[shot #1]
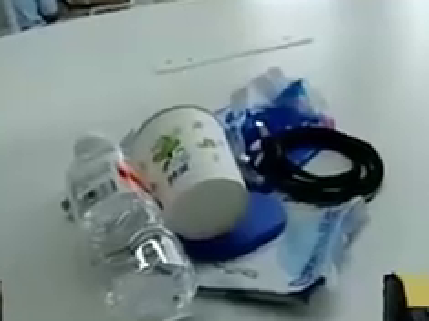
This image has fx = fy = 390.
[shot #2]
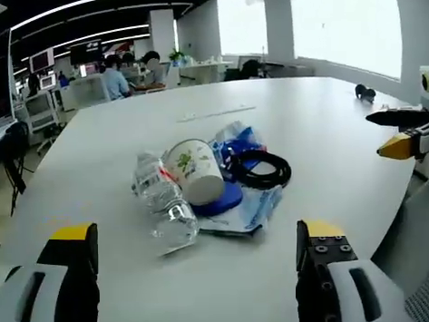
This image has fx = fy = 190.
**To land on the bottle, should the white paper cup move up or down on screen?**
down

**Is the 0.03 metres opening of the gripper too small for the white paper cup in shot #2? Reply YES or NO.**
YES

